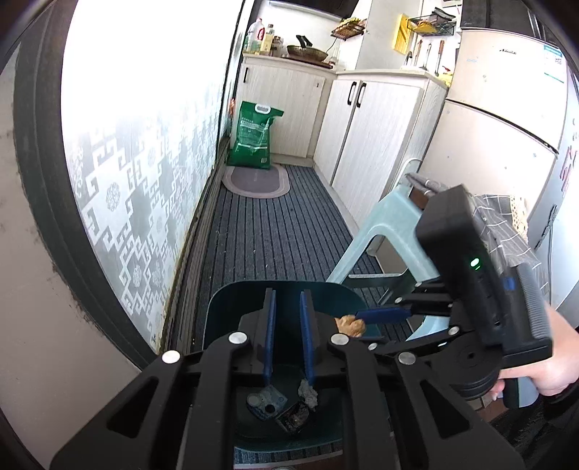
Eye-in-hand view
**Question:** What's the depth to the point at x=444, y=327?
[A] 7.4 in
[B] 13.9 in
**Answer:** A

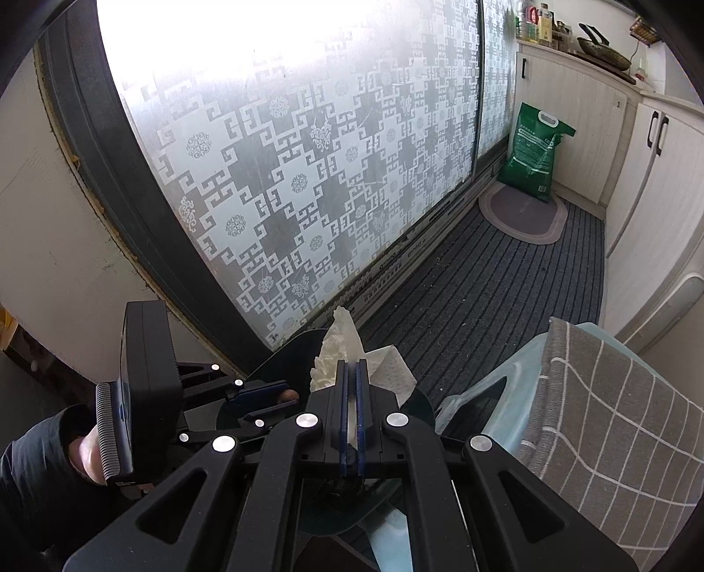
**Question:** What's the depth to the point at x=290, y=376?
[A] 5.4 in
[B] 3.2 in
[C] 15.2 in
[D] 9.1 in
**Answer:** C

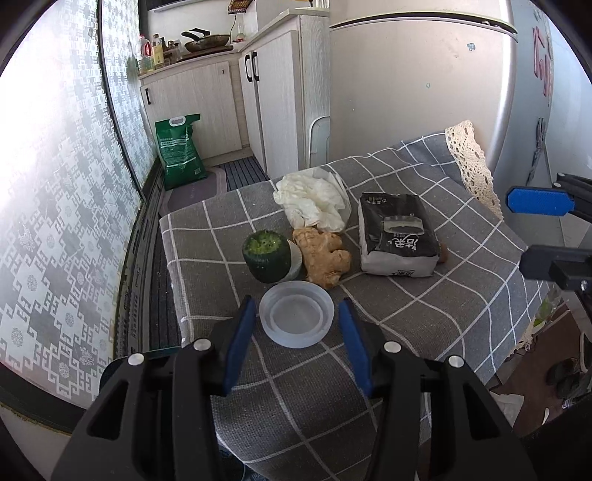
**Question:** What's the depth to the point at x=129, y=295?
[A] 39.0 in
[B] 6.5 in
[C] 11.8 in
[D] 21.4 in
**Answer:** D

